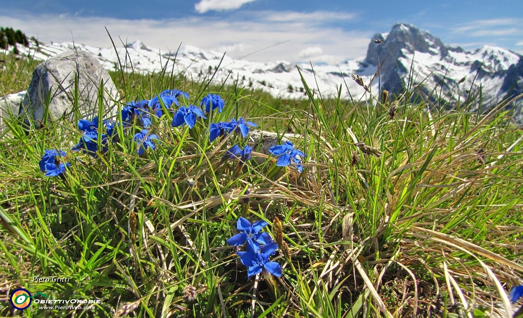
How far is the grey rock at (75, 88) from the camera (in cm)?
41.8
